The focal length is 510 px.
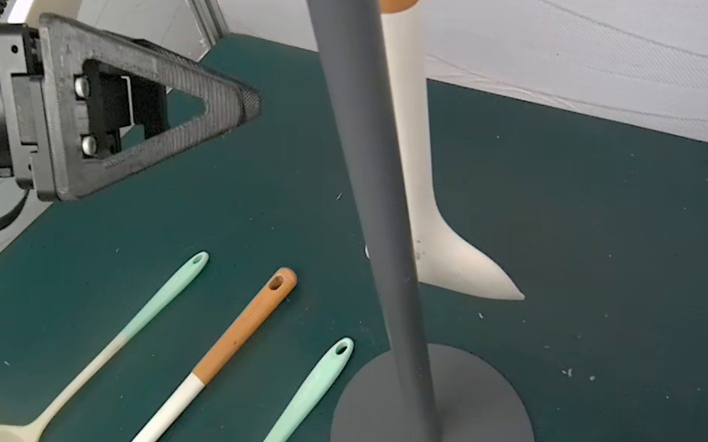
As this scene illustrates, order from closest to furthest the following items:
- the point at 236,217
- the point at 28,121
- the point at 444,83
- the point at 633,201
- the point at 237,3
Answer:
the point at 28,121
the point at 633,201
the point at 236,217
the point at 444,83
the point at 237,3

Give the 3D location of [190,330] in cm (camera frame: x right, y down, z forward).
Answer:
(-15.9, 10.0, 47.4)

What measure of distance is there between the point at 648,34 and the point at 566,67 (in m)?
0.076

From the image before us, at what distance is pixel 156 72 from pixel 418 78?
10.6cm

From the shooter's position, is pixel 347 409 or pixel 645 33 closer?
pixel 347 409

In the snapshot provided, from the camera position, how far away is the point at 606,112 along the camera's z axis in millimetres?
573

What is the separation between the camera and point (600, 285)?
0.442 meters

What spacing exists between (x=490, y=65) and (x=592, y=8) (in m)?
0.117

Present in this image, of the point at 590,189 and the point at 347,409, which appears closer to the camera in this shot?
the point at 347,409

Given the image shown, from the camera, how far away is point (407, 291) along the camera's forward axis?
9.35 inches

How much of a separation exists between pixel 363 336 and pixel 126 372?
0.746 ft

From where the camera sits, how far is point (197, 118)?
8.53 inches

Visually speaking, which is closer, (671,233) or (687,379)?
(687,379)

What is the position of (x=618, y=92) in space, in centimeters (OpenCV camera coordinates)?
(24.6, -11.1, 55.8)

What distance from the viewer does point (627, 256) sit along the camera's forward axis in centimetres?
45.6

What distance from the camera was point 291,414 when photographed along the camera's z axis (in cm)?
39.8

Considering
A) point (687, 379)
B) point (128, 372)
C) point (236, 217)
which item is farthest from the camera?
point (236, 217)

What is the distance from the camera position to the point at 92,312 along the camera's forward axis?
1.671ft

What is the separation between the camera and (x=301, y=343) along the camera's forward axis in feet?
1.464

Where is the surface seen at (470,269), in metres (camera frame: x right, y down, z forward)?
(0.058, 0.025, 0.283)

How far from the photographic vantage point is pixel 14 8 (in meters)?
0.215

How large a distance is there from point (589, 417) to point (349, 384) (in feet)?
0.545

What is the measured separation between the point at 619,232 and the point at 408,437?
0.241m
